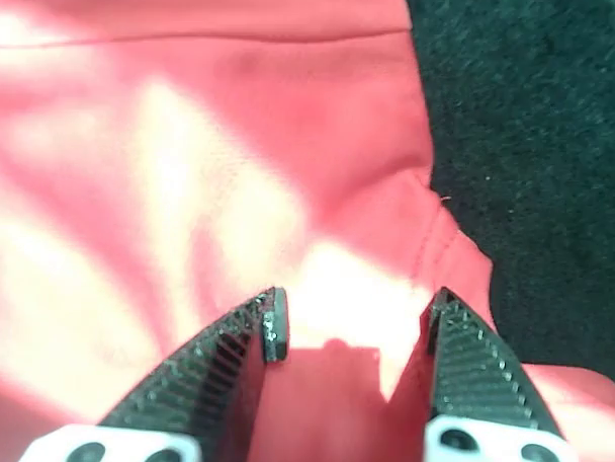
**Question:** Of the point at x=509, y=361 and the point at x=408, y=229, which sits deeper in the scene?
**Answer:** point at x=408, y=229

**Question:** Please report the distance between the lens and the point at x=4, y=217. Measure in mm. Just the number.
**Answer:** 143

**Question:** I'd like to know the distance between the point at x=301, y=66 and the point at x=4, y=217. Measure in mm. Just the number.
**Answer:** 104

